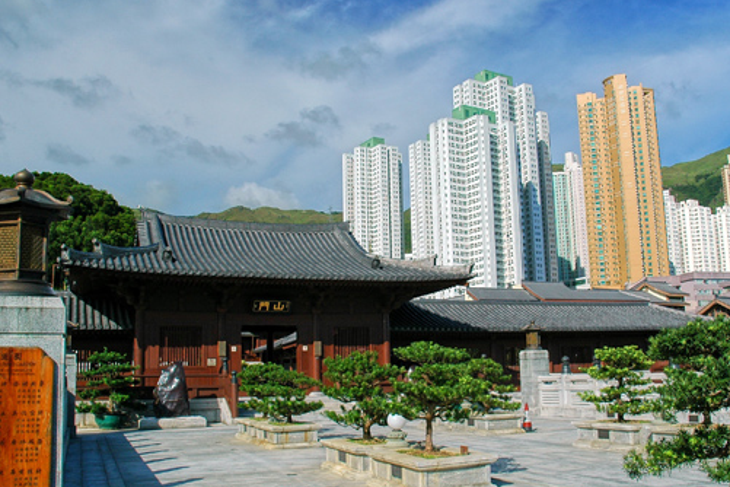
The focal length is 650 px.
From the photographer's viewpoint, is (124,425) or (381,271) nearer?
(124,425)

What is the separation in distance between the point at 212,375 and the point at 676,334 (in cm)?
1960

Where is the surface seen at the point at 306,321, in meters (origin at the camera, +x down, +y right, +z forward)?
(3.07, -2.27, 25.70)

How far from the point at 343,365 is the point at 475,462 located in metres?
3.51

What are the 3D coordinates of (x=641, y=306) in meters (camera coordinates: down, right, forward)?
(3.34, 14.56, 33.58)

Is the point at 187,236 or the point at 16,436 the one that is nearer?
the point at 16,436

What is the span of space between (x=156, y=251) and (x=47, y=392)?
1887 cm

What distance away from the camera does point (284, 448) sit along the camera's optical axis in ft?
45.5

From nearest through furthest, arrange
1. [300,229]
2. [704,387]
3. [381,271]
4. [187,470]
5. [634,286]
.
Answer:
[704,387] < [187,470] < [381,271] < [300,229] < [634,286]

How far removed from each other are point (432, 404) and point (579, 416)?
503 inches

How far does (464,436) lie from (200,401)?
9.17 meters

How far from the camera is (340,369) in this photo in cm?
1135

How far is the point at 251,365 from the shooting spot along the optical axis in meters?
16.1

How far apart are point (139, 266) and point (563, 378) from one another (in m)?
14.5

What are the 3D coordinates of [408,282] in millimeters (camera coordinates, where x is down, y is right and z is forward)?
(1501, 1702, 25154)

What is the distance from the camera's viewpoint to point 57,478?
5.67 meters

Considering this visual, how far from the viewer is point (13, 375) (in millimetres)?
5650

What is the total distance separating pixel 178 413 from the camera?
1946cm

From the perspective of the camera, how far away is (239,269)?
24.5 meters

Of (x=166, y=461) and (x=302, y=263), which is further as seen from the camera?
(x=302, y=263)

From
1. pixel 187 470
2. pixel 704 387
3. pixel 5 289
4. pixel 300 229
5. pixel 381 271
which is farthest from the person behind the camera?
pixel 300 229

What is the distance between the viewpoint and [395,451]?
941 cm

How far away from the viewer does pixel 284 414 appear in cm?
1458
